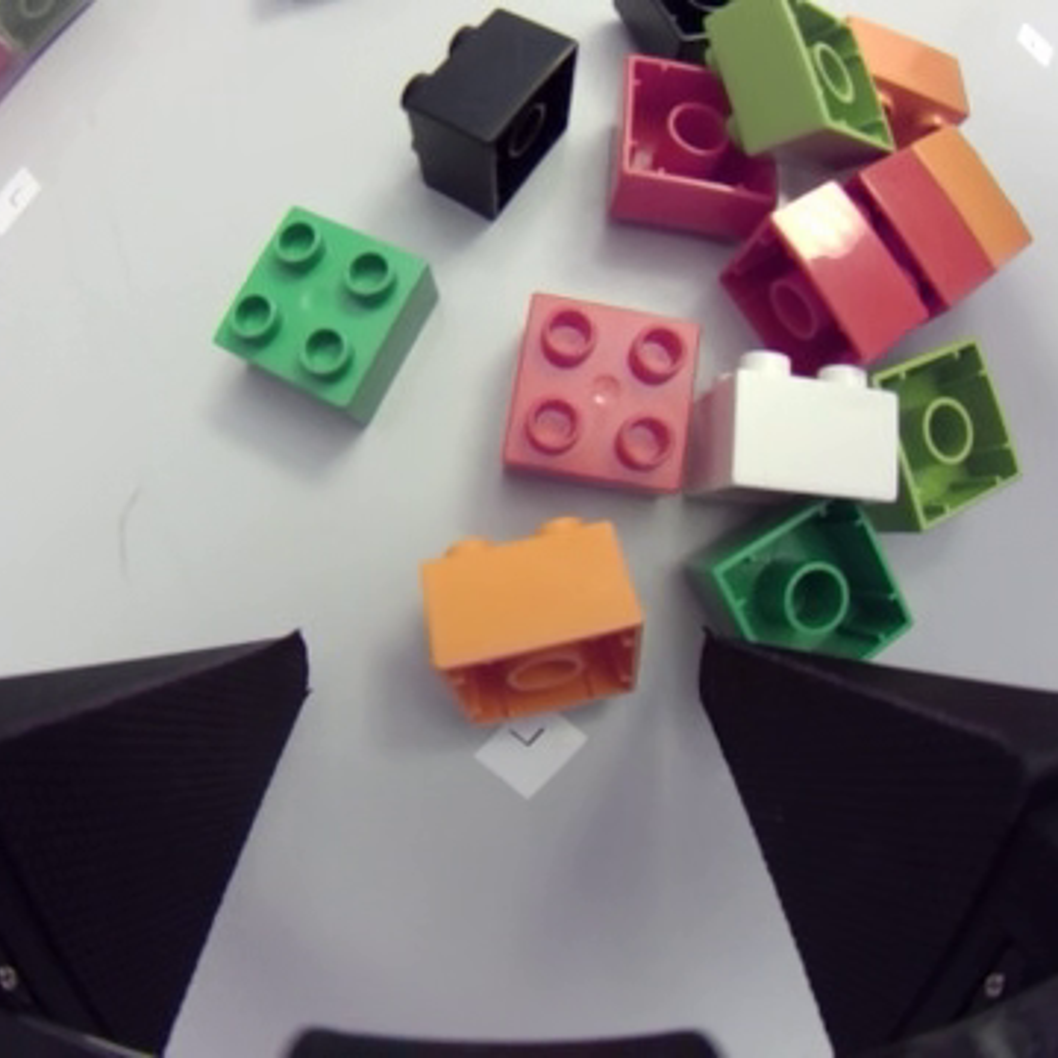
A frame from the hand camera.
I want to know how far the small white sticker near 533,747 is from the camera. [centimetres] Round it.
Roughly 13 centimetres.

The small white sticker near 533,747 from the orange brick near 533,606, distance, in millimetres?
Estimated: 47 millimetres.

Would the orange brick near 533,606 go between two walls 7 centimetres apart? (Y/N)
Y

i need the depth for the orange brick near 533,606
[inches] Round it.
4 inches.

